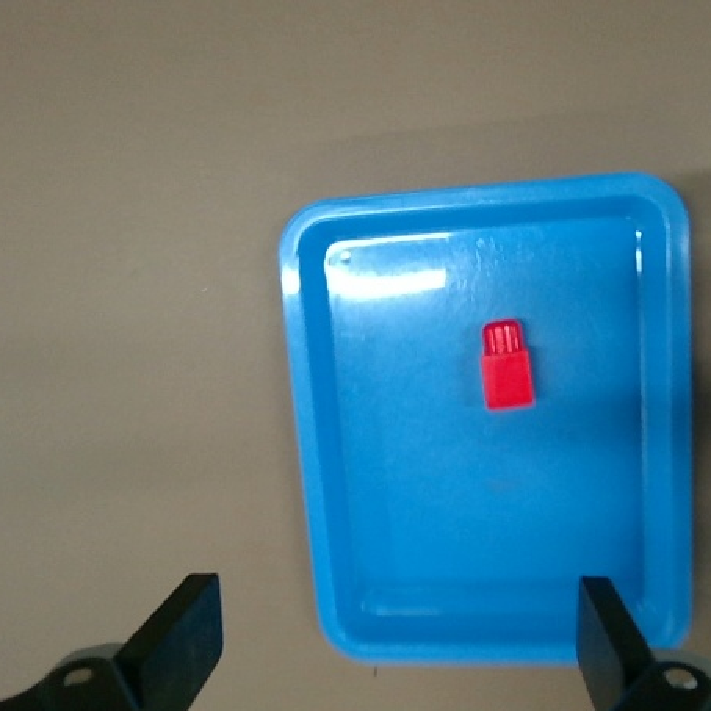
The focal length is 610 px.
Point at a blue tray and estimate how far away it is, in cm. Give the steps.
Pixel: (401, 625)
Endpoints: (478, 187), (522, 663)
Size in pixels = √((522 − 478)² + (663 − 187)²) = 478 px
Actual size ≈ 32.7 cm
Distance = focal length × actual size ÷ size in pixels = 610 × 32.7 ÷ 478 = 41.7 cm
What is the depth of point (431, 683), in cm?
47.0
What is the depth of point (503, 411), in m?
0.43
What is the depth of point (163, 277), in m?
0.44
